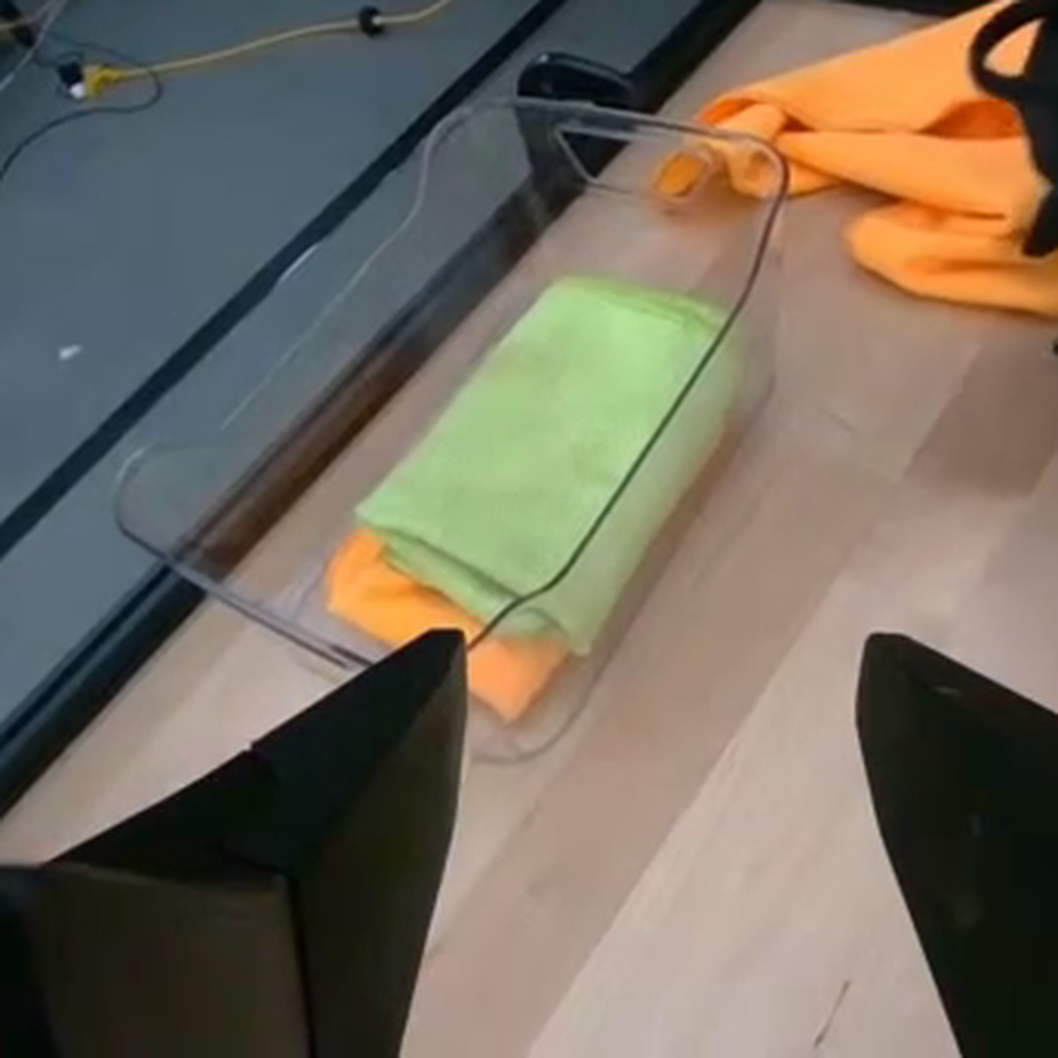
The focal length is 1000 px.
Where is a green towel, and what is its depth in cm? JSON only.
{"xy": [484, 509], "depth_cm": 38.2}
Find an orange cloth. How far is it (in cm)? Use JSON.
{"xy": [389, 607], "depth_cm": 39.1}
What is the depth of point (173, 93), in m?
2.476
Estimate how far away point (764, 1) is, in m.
0.614
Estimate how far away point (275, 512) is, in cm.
47.2
